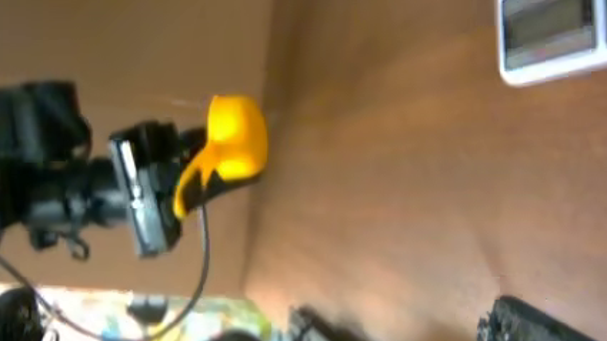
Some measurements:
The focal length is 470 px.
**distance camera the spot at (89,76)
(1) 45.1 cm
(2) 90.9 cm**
(2)

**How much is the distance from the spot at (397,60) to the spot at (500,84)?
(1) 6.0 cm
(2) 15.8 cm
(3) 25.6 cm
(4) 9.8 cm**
(2)

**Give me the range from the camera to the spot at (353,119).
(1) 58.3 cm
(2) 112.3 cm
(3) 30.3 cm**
(1)

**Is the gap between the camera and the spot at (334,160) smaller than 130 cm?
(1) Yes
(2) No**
(1)

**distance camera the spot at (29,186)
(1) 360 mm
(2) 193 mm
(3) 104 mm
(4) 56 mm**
(1)

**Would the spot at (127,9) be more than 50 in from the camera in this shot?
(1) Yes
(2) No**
(2)

